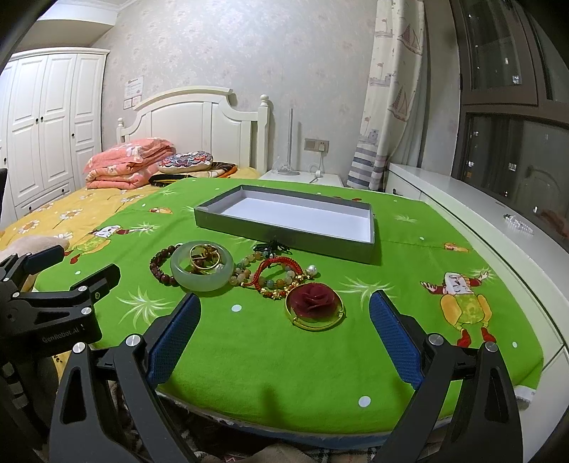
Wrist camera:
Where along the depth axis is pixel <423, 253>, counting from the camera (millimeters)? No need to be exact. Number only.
318
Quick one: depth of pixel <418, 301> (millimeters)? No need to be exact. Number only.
223
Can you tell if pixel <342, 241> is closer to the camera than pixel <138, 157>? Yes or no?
yes
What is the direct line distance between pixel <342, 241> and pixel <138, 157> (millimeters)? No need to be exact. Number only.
1488
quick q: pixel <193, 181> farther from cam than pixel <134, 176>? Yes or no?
no
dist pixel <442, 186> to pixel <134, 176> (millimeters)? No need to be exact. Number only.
1669
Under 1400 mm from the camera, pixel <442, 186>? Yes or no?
yes
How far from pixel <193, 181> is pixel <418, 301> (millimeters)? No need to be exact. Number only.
672
